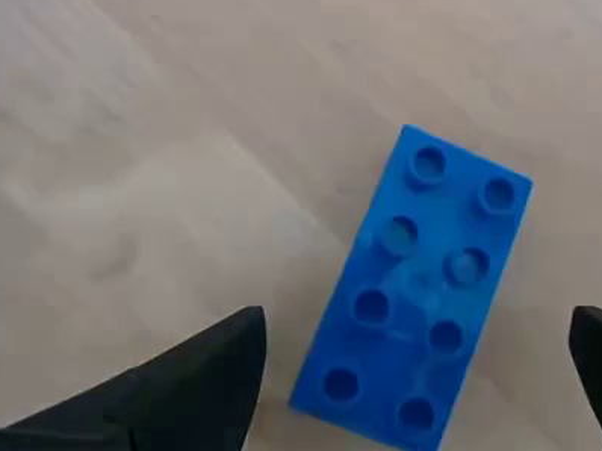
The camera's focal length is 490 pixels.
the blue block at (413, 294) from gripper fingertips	0.011 m
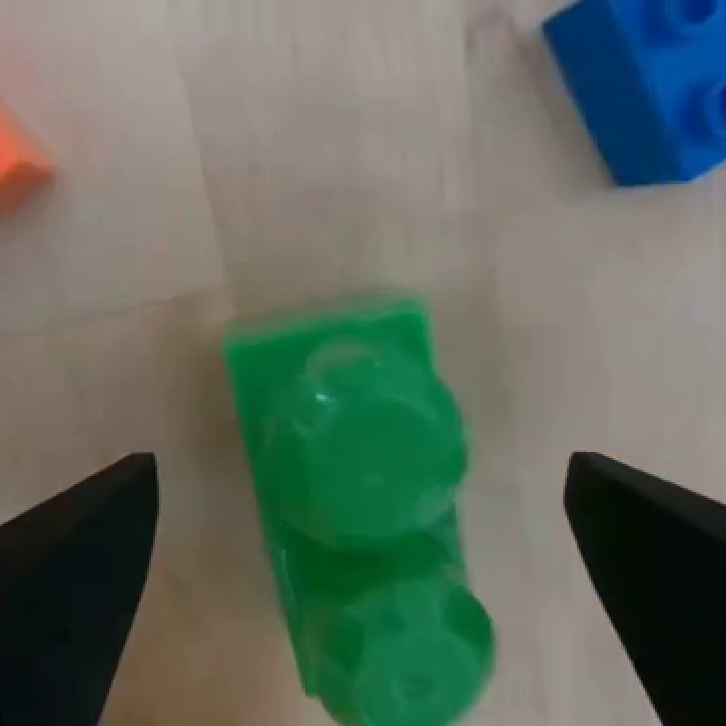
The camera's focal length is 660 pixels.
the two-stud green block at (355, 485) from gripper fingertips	0.022 m
